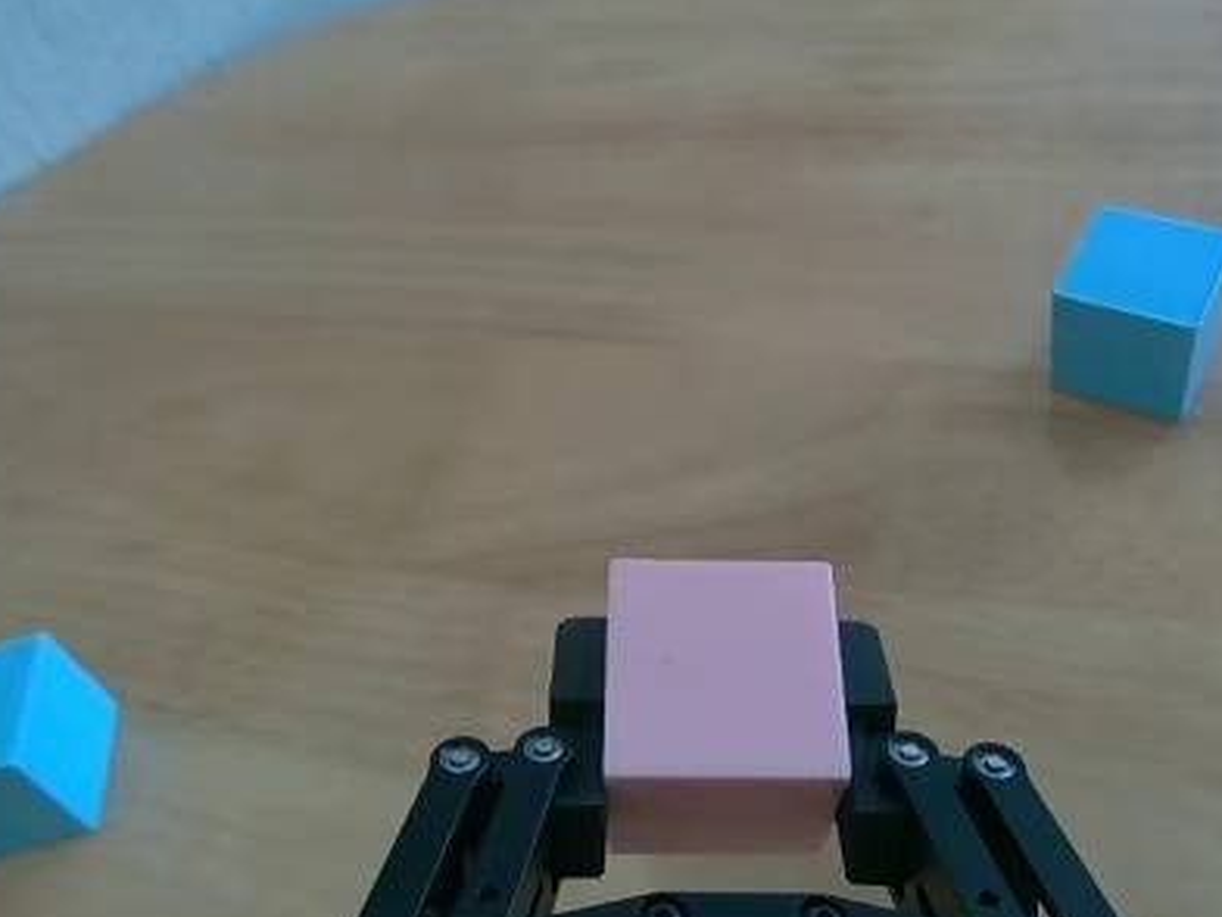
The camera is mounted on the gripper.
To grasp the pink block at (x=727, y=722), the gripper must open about 29 mm.
